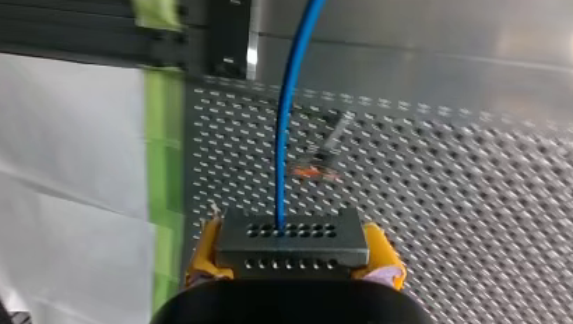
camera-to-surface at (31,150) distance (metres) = 0.600
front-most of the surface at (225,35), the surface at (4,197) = surface at (225,35)
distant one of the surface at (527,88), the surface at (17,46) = surface at (17,46)
